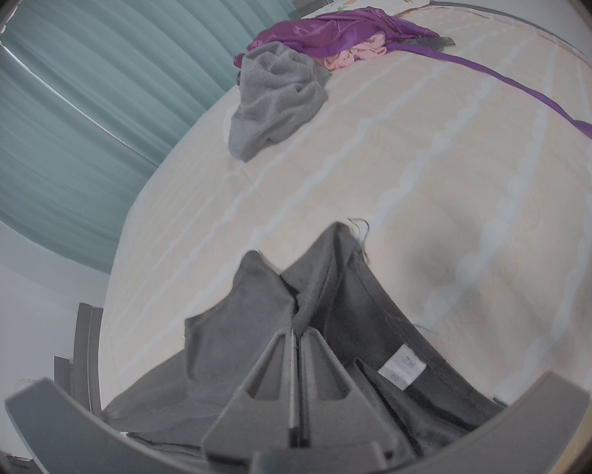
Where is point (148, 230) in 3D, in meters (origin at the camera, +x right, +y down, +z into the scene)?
(-0.446, -0.018, 0.455)

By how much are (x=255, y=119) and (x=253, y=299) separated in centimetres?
23.9

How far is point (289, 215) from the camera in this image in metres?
0.181

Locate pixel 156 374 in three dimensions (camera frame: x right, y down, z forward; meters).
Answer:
(-0.196, 0.196, 0.178)

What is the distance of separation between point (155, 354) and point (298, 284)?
28.8 cm

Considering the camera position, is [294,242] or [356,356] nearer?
[356,356]

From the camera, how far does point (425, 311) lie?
0.094 meters

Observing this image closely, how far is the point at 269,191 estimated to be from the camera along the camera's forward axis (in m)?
0.212

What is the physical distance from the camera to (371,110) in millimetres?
183

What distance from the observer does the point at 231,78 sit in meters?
1.004

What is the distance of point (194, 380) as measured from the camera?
5.59 inches

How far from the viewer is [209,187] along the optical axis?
0.314 metres

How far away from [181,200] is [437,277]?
473 millimetres

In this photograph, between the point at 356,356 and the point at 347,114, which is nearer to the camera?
the point at 356,356

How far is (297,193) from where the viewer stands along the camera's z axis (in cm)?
18.7

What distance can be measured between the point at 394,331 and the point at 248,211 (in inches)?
7.54

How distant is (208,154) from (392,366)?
515mm

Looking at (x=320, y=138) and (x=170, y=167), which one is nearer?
(x=320, y=138)

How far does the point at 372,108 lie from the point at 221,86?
1.395 meters

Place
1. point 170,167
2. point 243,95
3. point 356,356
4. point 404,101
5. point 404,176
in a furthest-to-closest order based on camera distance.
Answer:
point 170,167 > point 243,95 > point 404,101 > point 404,176 > point 356,356

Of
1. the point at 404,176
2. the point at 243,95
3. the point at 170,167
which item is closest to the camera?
the point at 404,176

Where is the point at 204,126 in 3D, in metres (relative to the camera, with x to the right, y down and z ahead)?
(-0.382, -0.463, 0.640)

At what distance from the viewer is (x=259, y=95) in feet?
0.719
